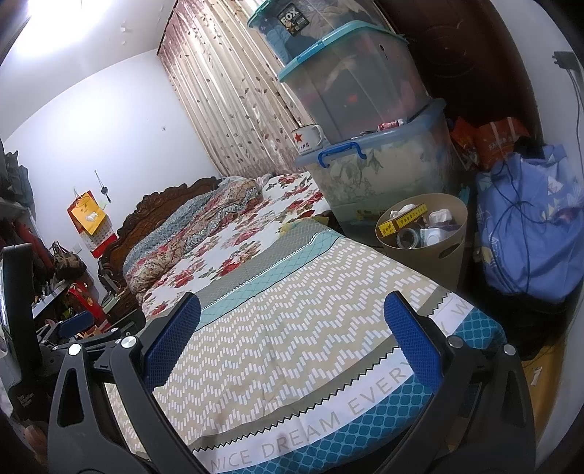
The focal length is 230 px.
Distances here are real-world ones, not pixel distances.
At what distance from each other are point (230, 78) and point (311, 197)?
1292mm

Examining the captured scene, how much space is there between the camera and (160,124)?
2080 mm

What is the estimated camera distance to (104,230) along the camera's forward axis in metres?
1.75

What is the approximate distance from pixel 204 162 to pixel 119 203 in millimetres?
1121

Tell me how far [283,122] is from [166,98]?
1804 mm

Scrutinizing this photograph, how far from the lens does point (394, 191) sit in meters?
0.56

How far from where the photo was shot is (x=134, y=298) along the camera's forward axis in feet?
5.25

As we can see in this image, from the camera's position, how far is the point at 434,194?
453mm

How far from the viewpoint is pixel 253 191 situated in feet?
5.52

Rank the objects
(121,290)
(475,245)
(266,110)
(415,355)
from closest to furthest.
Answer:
(415,355) < (475,245) < (266,110) < (121,290)

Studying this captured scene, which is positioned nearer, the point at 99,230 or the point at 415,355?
the point at 415,355

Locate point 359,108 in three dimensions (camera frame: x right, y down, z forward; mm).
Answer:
(188, -353, 537)

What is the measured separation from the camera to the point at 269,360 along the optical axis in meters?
0.28

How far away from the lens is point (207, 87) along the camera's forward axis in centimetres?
172.7

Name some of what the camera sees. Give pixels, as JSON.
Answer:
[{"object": "cord", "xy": [523, 243]}]

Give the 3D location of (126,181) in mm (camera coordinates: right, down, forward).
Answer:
(-1785, -577, 1911)

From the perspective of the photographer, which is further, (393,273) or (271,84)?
(271,84)

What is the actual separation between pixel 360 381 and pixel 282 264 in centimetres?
36.0
